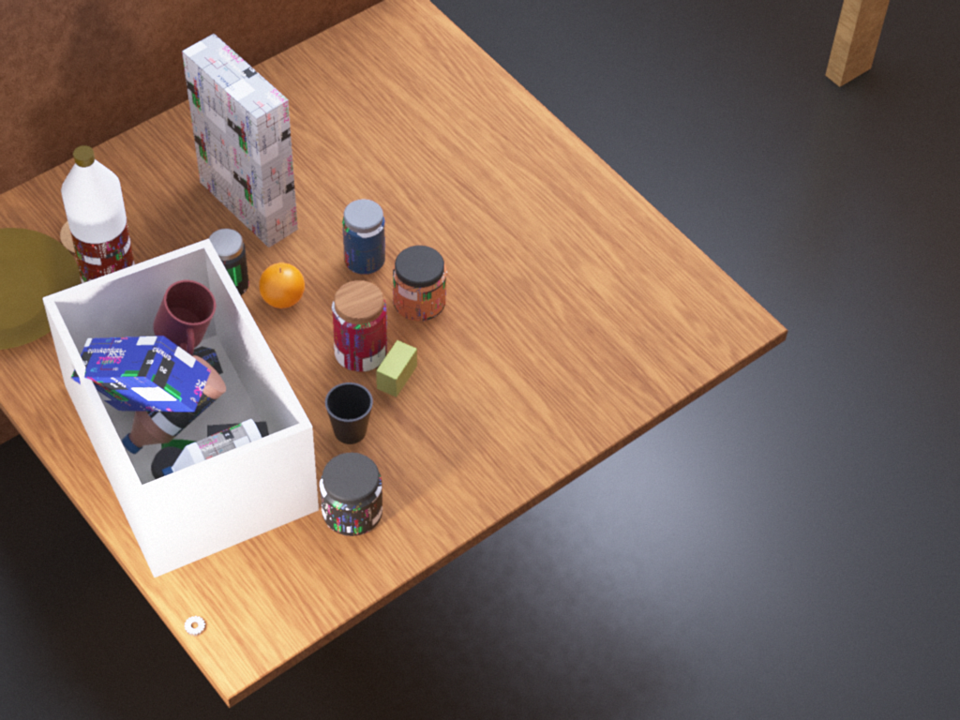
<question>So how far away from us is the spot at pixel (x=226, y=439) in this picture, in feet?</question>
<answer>8.6</answer>
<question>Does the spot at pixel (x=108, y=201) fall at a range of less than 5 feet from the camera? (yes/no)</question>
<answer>no</answer>
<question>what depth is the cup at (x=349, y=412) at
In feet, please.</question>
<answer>9.4</answer>
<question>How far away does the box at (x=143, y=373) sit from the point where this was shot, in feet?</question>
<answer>8.4</answer>
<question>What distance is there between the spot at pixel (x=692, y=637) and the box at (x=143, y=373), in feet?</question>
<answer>4.2</answer>
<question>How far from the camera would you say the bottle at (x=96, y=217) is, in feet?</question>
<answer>9.3</answer>
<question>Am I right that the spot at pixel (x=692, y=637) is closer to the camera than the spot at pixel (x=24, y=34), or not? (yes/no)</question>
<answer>no</answer>
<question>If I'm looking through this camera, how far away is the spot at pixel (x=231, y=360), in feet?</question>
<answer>9.6</answer>
